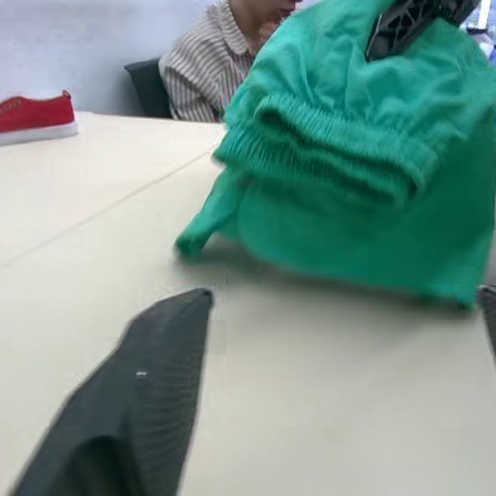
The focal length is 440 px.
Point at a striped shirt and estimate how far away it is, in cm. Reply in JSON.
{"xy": [210, 61], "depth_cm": 98.2}
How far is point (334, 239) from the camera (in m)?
0.271
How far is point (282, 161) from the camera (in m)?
0.256
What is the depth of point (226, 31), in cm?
98.0
